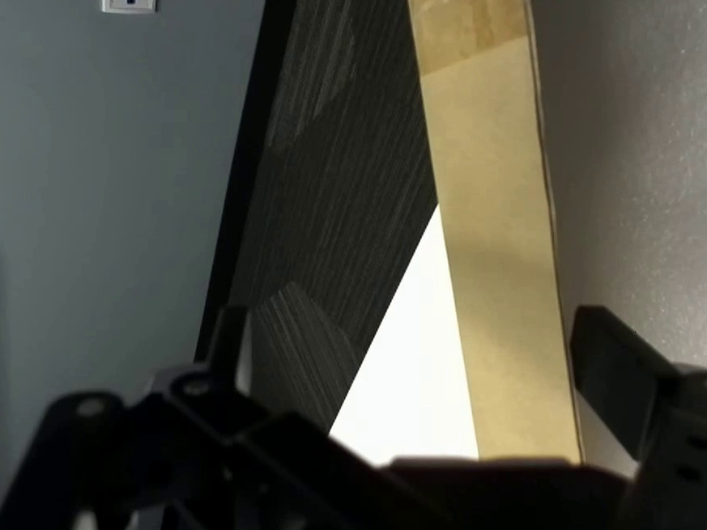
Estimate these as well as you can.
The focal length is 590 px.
Operator: I'd like the distance from the camera to the point at (x=259, y=19). Use a full sentence.
Robot: The distance between the lens and the point at (x=259, y=19) is 1.4 m.
Operator: Depth-wise, the point at (x=605, y=345) or the point at (x=107, y=197): which comes first? Use a full sentence.
Robot: Looking at the point at (x=605, y=345) and the point at (x=107, y=197), what sits nearer the lens is the point at (x=605, y=345).
Operator: Give the depth of the point at (x=153, y=222) relative to the camera. Use a full sentence.
Robot: From the viewpoint of this photo, the point at (x=153, y=222) is 1.6 m away.
Operator: What distance separates the point at (x=703, y=481) from the camera? Use a full sentence.
Robot: As far as I can tell, the point at (x=703, y=481) is 0.1 m from the camera.
Operator: Would you say the point at (x=142, y=394) or the point at (x=103, y=160) is farther from the camera? Use a full sentence.
Robot: For the point at (x=142, y=394) versus the point at (x=103, y=160), the deeper object is the point at (x=142, y=394).
